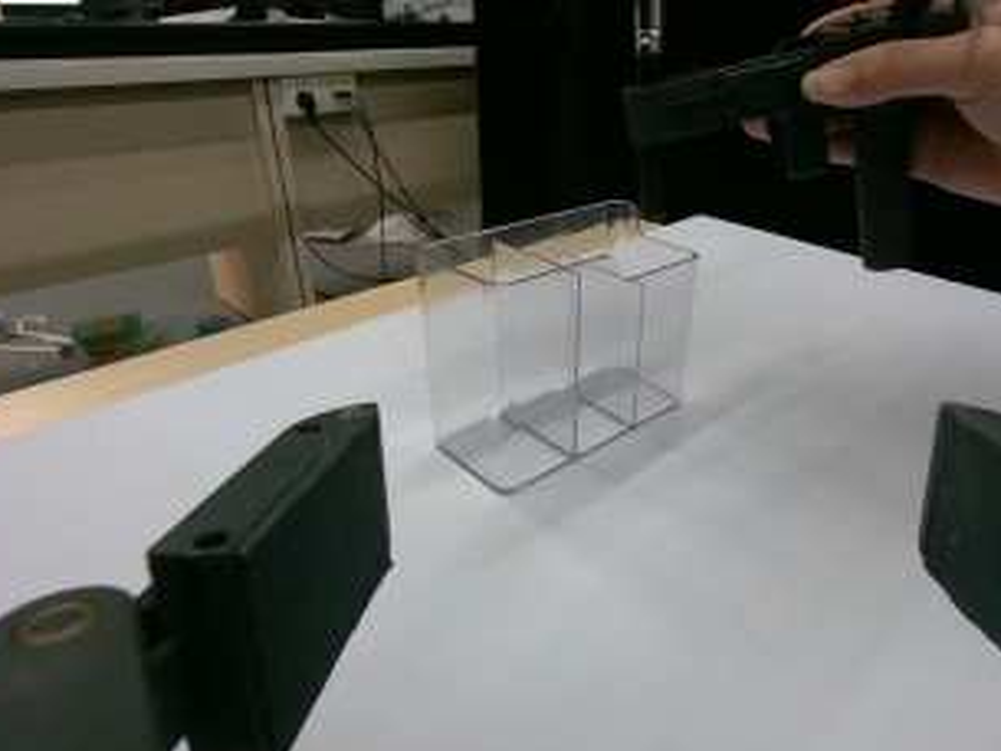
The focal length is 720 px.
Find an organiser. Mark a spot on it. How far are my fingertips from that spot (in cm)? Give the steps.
Where the fingertips would meet: at (661, 441), depth: about 11.4 cm
Organiser: at (556, 290), depth: about 29.1 cm
Forward = object depth - fingertip depth = 29.1 - 11.4 = 17.7 cm
Right of the fingertips: about -2.8 cm
Down from the fingertips: about -5.0 cm
Distance = sqrt(forward^2 + right^2 + down^2) = sqrt(17.7^2 + (-2.8)^2 + (-5.0)^2) = 18.6 cm
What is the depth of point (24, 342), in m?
1.899
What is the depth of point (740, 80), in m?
0.298
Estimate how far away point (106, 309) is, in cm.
207.7
